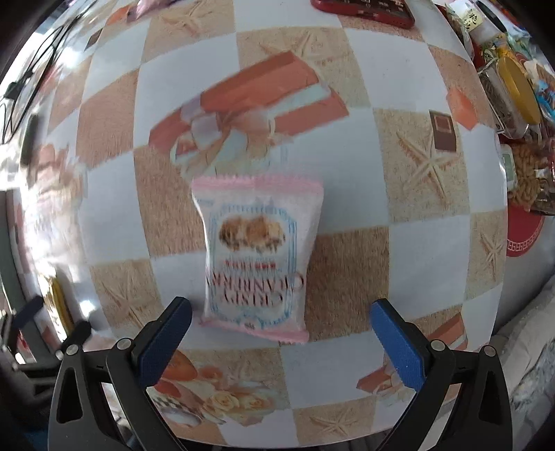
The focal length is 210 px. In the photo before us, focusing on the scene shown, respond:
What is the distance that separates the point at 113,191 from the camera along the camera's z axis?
0.12 m

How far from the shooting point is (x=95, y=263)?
0.12 meters

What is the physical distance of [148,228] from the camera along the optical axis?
0.392ft

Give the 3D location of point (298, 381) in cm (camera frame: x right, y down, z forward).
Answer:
(1.8, 12.0, 14.1)

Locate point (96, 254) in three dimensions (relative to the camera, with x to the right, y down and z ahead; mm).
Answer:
(-144, 17, 124)

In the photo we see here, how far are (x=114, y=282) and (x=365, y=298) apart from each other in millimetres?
186

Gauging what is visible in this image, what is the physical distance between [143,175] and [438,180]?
0.20 metres

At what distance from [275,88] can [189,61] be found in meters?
0.07

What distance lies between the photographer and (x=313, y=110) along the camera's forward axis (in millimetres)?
108

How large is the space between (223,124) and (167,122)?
0.04 m

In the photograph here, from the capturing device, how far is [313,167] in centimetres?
11.4

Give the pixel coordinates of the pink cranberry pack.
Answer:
(256, 263)

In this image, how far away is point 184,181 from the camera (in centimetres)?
11.6

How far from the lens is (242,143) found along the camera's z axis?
0.11 meters

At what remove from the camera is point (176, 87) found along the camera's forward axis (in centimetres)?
10.3

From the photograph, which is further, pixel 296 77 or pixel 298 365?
pixel 298 365

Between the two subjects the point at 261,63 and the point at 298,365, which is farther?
the point at 298,365
